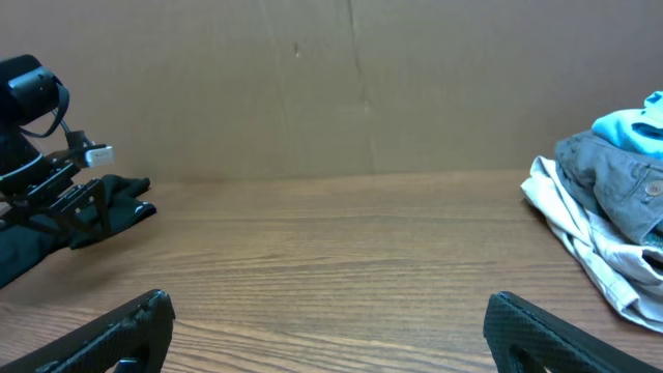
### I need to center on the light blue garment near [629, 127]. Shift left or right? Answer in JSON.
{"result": "right"}

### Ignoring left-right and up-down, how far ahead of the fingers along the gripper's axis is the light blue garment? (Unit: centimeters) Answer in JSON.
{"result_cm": 27.8}

